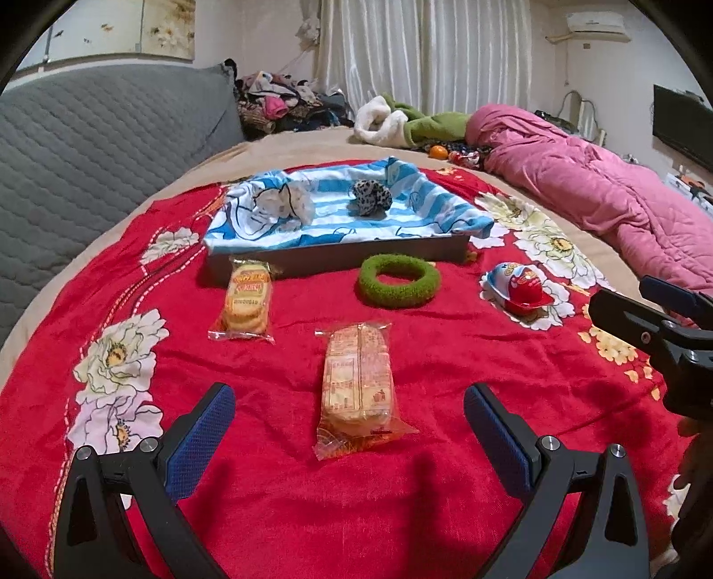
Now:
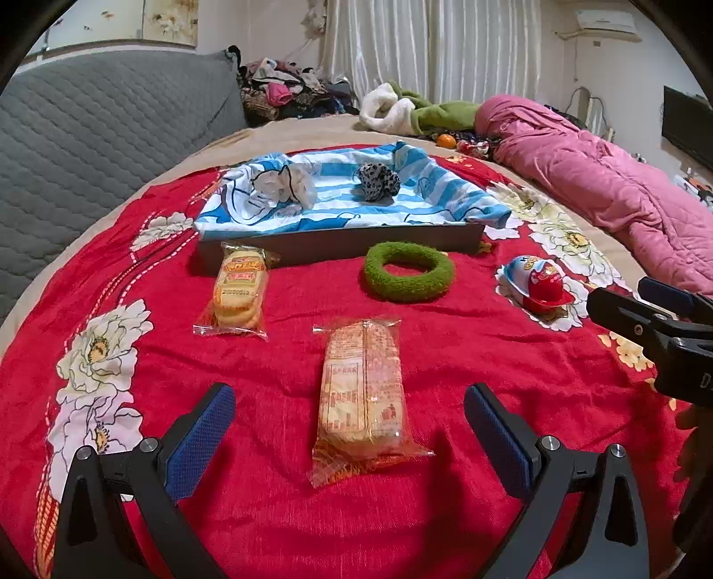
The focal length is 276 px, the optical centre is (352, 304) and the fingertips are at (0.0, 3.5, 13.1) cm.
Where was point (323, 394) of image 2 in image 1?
[325, 384]
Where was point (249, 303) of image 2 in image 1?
[258, 311]
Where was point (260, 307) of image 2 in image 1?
[267, 314]
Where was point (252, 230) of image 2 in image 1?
[256, 245]
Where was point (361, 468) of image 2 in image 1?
[358, 446]
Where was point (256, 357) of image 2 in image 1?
[265, 358]
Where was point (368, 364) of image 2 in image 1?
[362, 359]
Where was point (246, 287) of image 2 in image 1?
[254, 297]
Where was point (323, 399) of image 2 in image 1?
[325, 388]
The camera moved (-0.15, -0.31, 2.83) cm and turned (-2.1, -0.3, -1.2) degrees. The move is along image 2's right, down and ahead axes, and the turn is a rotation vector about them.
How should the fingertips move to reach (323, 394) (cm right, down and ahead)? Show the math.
Match in image 1: (325, 384)
Lens distortion: too large to triangulate
Depth ≈ 12.3 cm
Right of the camera ≈ -1.3 cm
Down from the camera ≈ 4.2 cm
Offset = (right, down, depth) − fingertips = (-1.3, 4.2, 12.3) − (0.0, 3.5, 13.1) = (-1.3, 0.7, -0.8) cm
Would the fingertips close on that exact spot? yes
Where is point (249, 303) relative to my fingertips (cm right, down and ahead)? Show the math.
Match in image 1: (258, 311)
Lens distortion: small
Without the rotation = (258, 311) rotated by (2.1, 0.3, 1.2) degrees = (260, 299)
Disparity in x = 260 − 249 = 11 px
Pixels from centre = 260 − 352 = -92 px
Depth = (focal length × move right − pixels from centre × move ahead) ÷ disparity = (276 × (-0.15) − (-92) × 2.83) ÷ 11 = (-41.4 − (-260.36)) ÷ 11 = 218.96 ÷ 11 = 19.9 cm
Right of the camera ≈ -7.8 cm
Down from the camera ≈ -0.1 cm
Offset = (right, down, depth) − fingertips = (-7.8, -0.1, 19.9) − (0.0, 3.5, 13.1) = (-7.8, -3.6, 6.8) cm
Would the fingertips close on that exact spot? no
